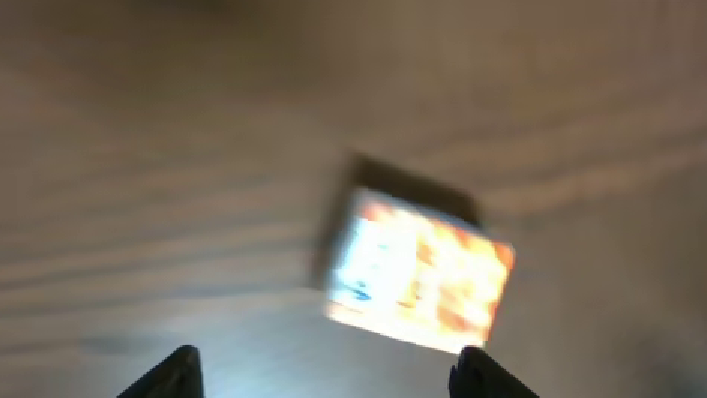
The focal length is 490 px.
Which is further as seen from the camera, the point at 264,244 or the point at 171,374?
the point at 264,244

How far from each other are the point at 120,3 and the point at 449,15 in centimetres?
14.5

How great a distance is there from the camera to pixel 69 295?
0.625 feet

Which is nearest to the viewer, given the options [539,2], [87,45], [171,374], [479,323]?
[171,374]

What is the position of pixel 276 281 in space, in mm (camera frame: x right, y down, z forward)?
(-35, 37, 217)

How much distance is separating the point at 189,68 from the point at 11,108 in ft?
0.229

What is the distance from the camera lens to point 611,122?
0.869 feet

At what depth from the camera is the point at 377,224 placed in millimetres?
196

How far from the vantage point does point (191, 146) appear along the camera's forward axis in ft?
0.661

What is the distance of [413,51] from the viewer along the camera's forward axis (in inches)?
8.99

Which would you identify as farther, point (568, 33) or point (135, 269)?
point (568, 33)

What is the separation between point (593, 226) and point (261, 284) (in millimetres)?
178

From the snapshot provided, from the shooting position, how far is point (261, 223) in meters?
0.213

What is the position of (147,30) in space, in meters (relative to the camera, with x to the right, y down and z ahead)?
(-0.084, -0.068, 0.193)

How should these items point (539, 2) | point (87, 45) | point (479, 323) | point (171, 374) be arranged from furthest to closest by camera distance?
1. point (539, 2)
2. point (479, 323)
3. point (87, 45)
4. point (171, 374)

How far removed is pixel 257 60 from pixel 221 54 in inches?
0.60

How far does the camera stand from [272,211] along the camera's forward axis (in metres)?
0.214

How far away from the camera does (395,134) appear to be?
22.9 cm

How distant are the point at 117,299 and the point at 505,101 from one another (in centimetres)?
20.0

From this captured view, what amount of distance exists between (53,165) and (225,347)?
10.4 cm

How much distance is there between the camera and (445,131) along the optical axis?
23.6 cm

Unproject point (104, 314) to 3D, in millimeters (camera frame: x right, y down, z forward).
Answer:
(-103, 48, 195)

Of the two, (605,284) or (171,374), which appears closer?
(171,374)
